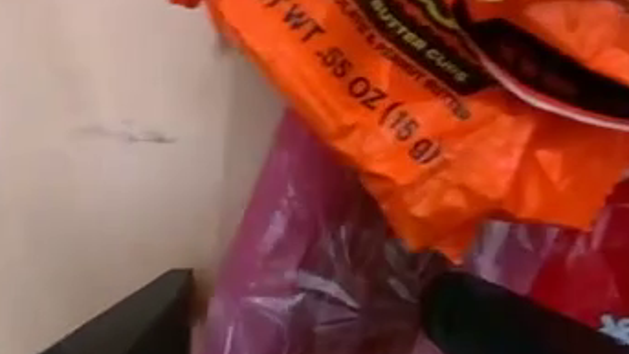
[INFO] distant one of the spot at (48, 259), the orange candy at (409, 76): The spot at (48, 259)
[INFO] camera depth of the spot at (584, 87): 2.7 in
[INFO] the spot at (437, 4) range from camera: 2.8 in
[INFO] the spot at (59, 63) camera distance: 3.7 in
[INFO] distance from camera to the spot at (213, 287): 3.8 in
